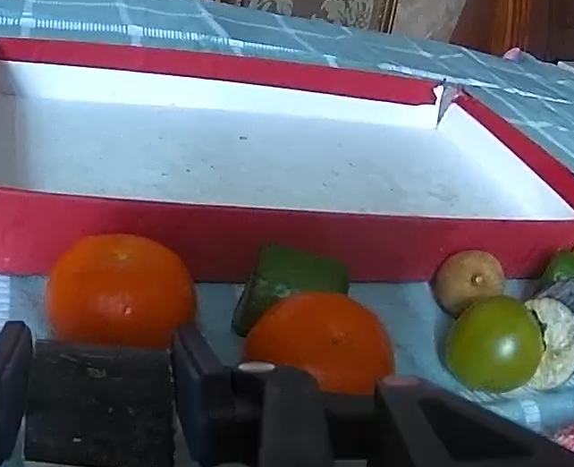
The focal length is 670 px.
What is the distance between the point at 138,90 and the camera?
375mm

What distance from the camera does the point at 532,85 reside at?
0.753m

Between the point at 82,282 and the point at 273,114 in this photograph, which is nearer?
the point at 82,282

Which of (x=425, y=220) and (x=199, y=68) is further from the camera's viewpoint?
(x=199, y=68)

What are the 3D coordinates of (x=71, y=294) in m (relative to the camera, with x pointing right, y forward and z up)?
(-0.059, 0.177, -0.017)

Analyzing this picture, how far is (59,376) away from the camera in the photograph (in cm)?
13.6

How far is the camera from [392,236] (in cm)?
25.6

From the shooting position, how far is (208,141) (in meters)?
0.351

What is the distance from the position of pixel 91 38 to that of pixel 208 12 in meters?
0.194

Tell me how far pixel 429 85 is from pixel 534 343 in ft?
0.917

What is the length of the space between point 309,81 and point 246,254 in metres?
0.214

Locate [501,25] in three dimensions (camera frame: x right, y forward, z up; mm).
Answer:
(433, 1204, 381)

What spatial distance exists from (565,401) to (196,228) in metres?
0.153

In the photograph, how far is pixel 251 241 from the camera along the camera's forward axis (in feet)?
0.761

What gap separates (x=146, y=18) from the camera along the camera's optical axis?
0.583 metres

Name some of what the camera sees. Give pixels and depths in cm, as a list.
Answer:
- small tan fruit [467,280]: 25.7 cm
- dark brown block [99,410]: 13.5 cm
- shallow red box [262,233]: 23.1 cm

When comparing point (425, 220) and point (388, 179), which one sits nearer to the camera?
point (425, 220)

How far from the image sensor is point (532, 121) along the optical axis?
592 millimetres
